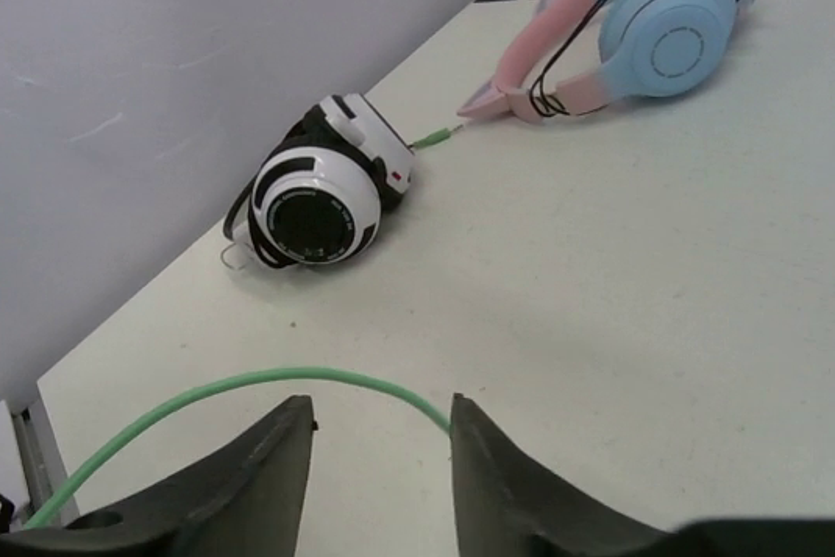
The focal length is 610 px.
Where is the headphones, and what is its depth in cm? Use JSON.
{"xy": [319, 195], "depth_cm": 43.6}
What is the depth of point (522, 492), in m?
0.090
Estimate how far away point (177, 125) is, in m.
0.632
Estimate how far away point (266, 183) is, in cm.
44.9
